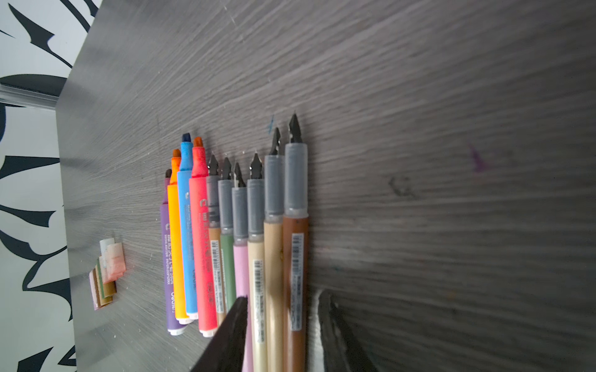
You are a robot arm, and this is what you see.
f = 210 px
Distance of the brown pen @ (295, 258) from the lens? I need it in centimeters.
Roughly 9.7 cm
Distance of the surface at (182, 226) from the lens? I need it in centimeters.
Roughly 14.5 cm
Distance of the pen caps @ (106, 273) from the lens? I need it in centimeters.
Roughly 28.2 cm
